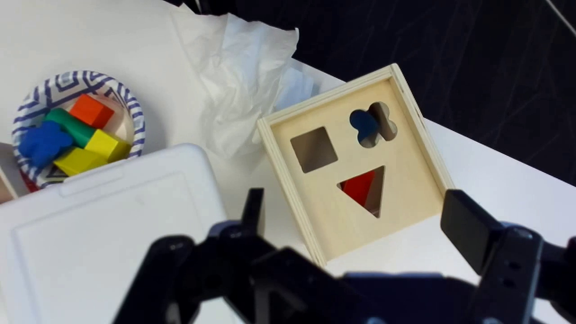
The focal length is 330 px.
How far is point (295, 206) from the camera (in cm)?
27.9
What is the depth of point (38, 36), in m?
0.439
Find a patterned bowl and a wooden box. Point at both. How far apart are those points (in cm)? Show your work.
Patterned bowl: pixel (136, 118), depth ≈ 39.5 cm
Wooden box: pixel (404, 171), depth ≈ 30.3 cm
Gap in the image plane ≈ 29.6 cm
Depth gap = 39.5 - 30.3 = 9.2 cm
Distance = sqrt(gap in the image plane^2 + depth gap^2) = sqrt(29.6^2 + 9.2^2) = 31.0 cm
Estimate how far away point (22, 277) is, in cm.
29.2
